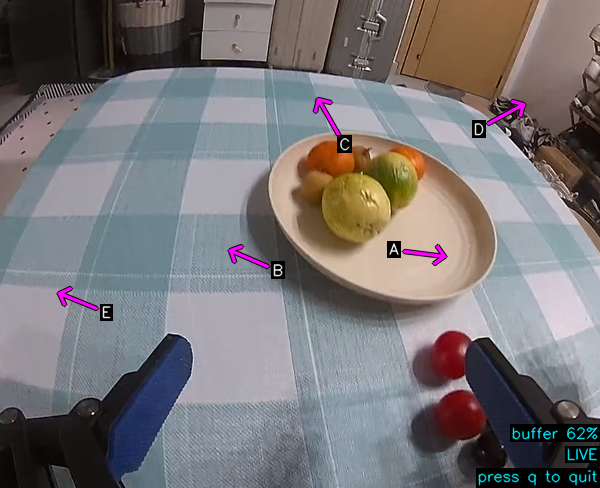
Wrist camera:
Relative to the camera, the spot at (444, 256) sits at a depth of 0.266 m.
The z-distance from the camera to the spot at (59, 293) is 0.193 m.
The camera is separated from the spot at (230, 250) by 0.244 m.
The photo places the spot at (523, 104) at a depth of 1.998 m.
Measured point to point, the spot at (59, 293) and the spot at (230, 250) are 0.140 m apart.
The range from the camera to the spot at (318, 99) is 0.447 m.
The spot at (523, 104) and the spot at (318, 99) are 2.497 m apart.
